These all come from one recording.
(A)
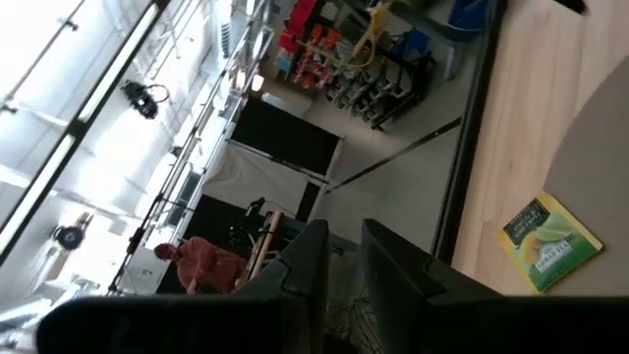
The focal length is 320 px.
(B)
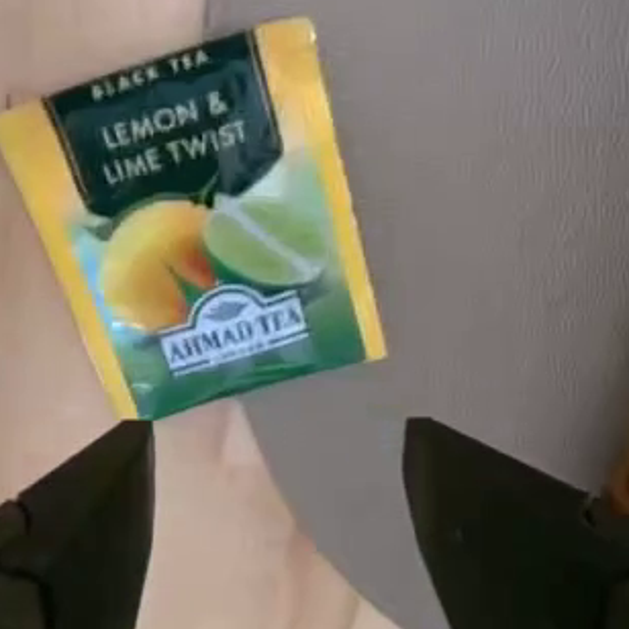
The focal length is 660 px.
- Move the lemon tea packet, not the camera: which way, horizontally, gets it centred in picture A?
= left
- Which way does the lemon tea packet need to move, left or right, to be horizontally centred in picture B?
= right
